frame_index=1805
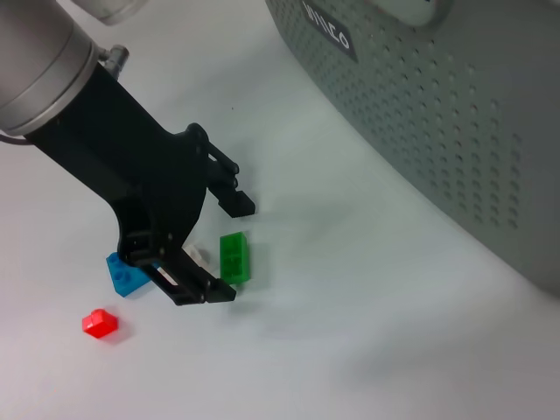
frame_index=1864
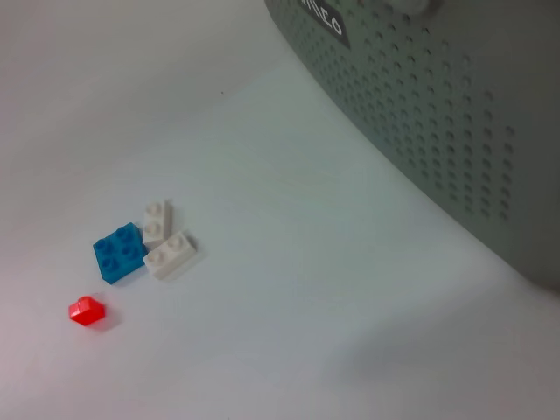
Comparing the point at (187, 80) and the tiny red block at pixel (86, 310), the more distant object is the point at (187, 80).
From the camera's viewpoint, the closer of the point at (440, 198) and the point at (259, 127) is the point at (440, 198).
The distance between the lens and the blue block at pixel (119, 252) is 35 centimetres.
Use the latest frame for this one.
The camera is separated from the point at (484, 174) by 22 centimetres.
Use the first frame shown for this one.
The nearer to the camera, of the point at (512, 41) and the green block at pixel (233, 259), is the point at (512, 41).
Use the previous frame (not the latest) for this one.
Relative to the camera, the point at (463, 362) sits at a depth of 27 centimetres.
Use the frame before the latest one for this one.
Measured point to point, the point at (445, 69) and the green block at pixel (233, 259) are 18 centimetres apart.
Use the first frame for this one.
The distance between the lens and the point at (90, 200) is 42 centimetres.
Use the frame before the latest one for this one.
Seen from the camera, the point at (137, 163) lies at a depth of 25 centimetres.
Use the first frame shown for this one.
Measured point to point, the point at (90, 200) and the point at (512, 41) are 35 centimetres apart.
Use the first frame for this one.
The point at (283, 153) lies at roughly 38 centimetres from the camera.
